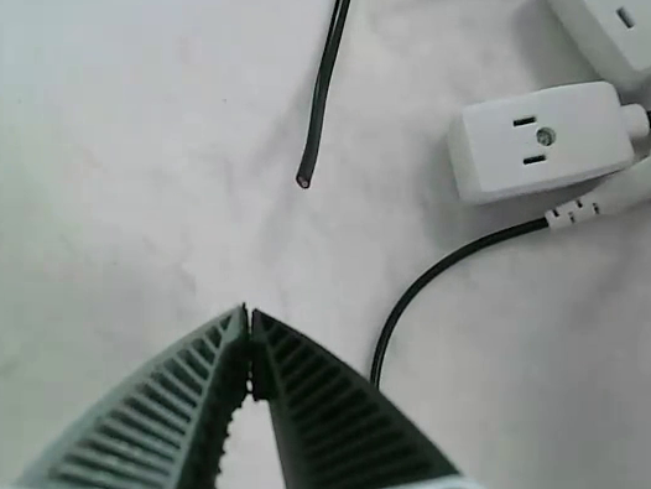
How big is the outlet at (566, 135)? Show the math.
Actual size ≈ 5.8 cm
Edge pixels: (452, 160), (646, 118)
Apparent size = √((646 − 452)² + (160 − 118)²) = 198 px
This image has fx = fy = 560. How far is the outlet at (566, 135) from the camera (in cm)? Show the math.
Distance = focal length × actual size / apparent size = 560 × 5.8 / 198 = 16.4 cm
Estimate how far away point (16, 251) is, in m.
0.21
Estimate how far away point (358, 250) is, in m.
0.19
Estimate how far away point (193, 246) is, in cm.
20.1
